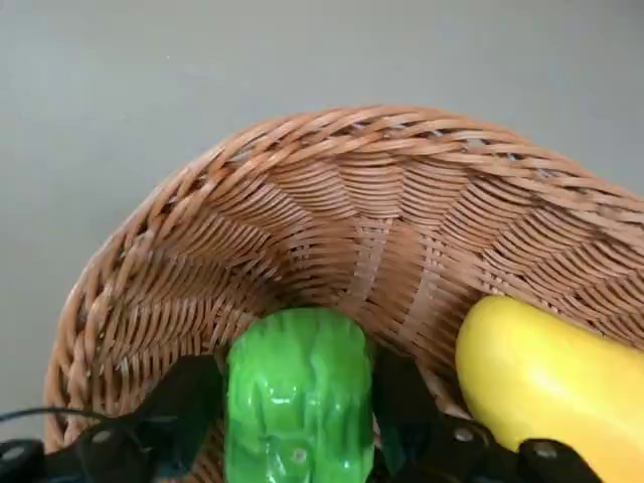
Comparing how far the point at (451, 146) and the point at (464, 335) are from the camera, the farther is the point at (464, 335).
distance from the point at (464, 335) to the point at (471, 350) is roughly 7 mm
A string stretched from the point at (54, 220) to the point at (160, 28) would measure 117 mm.
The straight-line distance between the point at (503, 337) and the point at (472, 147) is 75 mm.
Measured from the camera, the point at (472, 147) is 137 mm away.
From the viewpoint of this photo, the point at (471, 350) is 159 mm away.
